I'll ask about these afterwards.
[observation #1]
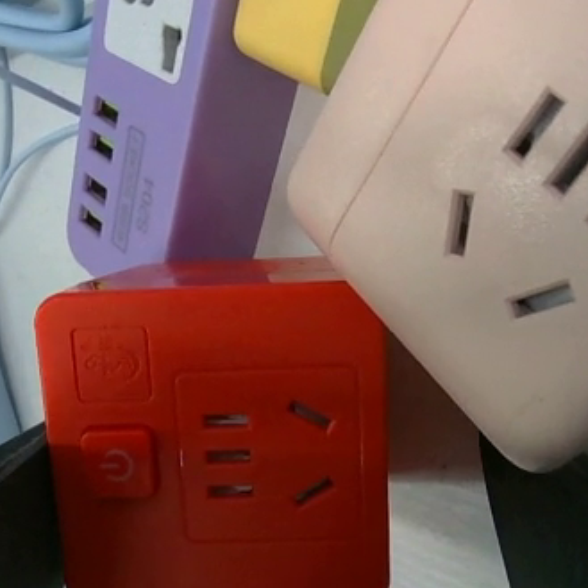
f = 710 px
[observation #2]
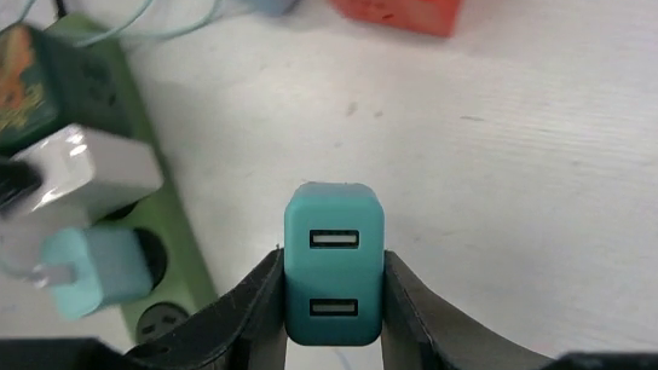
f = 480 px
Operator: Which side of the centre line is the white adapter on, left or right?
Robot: Left
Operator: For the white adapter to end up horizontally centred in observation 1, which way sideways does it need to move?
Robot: Left
